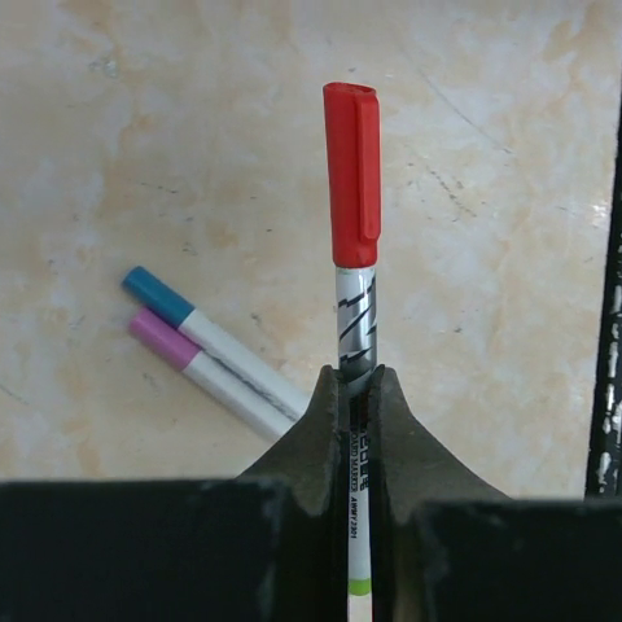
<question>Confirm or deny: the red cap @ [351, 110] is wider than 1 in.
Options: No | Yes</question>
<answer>No</answer>
